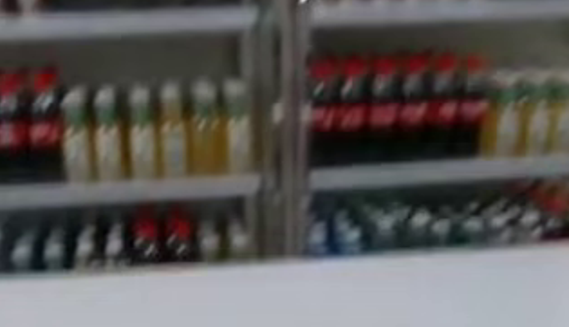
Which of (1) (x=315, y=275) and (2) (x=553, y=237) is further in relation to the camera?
(2) (x=553, y=237)

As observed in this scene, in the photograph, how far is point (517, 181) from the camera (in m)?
1.72

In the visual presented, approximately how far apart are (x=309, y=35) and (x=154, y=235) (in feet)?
1.79

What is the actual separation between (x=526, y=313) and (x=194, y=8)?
976 mm

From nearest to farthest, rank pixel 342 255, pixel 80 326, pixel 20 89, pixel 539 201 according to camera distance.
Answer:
pixel 80 326, pixel 20 89, pixel 342 255, pixel 539 201

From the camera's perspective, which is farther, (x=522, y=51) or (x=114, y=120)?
(x=522, y=51)

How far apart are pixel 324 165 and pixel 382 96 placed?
0.645 feet

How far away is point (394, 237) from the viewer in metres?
1.48

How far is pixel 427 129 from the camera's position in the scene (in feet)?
4.74

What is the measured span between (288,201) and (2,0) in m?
0.73

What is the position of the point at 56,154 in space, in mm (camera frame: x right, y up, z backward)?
(-499, 22, -1254)

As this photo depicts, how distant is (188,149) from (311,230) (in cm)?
36.5

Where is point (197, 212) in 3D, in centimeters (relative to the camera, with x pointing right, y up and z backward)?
(-22.3, -12.4, -150.3)

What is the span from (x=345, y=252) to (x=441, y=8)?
0.57 meters

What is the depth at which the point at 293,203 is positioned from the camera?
1269 mm

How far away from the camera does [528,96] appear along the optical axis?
4.880 feet

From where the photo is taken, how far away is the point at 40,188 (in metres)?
1.22

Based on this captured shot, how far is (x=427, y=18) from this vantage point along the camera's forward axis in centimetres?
138.9

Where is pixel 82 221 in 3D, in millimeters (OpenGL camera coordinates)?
(-524, -148, -1479)

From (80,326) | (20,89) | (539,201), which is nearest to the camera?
(80,326)

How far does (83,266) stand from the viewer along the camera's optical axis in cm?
128.1

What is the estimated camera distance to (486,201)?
5.517 ft

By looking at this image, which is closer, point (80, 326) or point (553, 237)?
point (80, 326)
